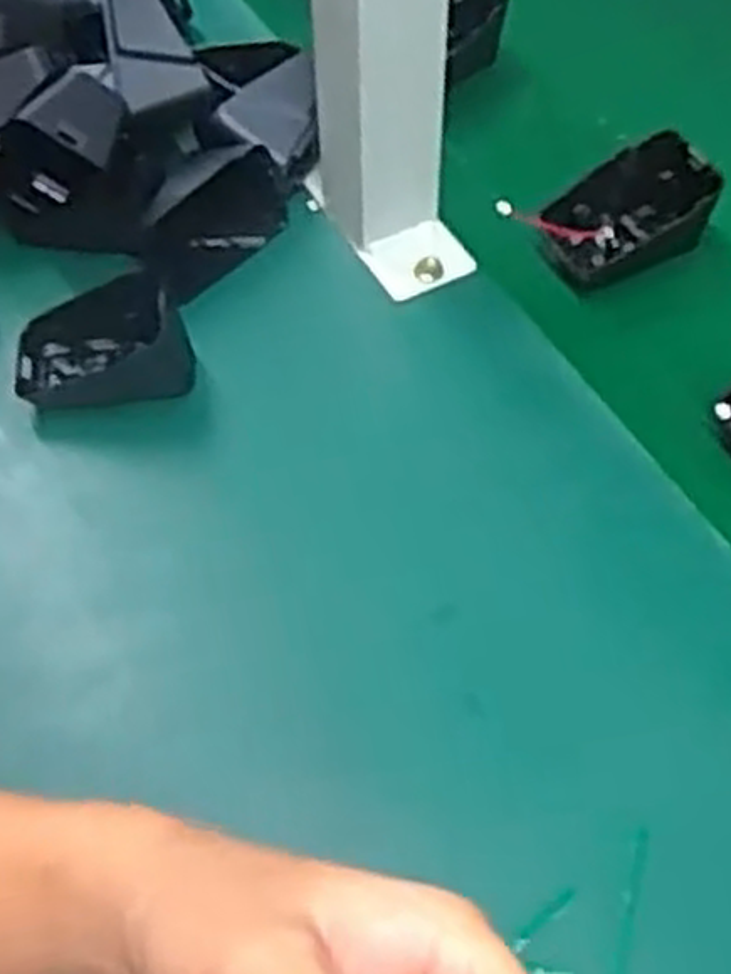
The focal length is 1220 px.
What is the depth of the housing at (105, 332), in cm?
50.1
